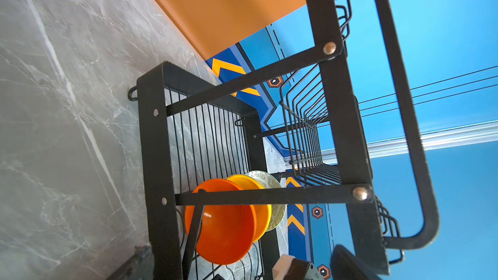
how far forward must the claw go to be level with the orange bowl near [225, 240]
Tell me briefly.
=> Around 12.8 centimeters forward.
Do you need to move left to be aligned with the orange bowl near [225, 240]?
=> yes
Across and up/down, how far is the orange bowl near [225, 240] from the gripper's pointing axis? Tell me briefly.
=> The gripper should go 2.8 centimeters left and 14.8 centimeters down.
